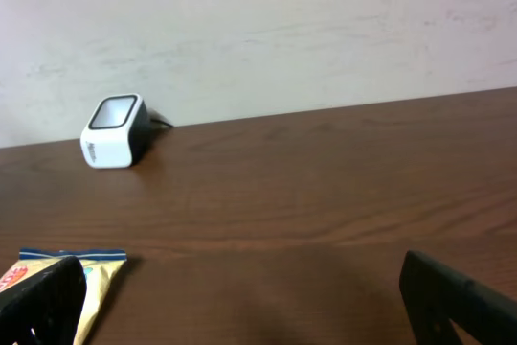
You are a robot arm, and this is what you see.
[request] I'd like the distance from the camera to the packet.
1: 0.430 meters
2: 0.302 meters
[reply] 2
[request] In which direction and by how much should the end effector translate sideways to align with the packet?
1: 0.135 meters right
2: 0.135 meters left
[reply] 2
